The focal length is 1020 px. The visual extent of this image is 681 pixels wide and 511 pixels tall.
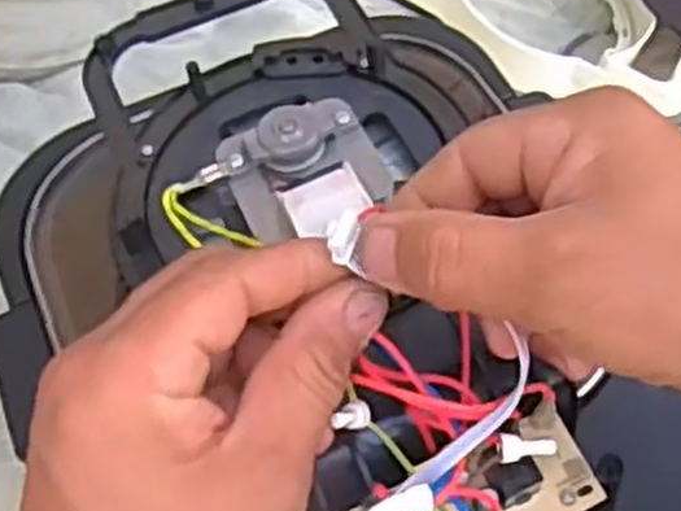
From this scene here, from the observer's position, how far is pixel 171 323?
11.57 inches

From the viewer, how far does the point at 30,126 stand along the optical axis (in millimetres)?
709

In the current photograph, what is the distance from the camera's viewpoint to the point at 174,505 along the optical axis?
11.13 inches

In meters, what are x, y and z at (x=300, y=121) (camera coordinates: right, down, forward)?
(-0.015, -0.056, 0.420)

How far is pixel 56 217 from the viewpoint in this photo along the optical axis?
0.532 metres

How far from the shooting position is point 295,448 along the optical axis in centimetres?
30.5

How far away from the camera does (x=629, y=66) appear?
2.386 feet

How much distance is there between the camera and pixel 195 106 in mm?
478

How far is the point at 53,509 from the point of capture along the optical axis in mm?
284

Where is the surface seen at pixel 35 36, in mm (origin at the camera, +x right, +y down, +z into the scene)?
(-202, -149, 697)

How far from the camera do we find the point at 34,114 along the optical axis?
2.349 ft
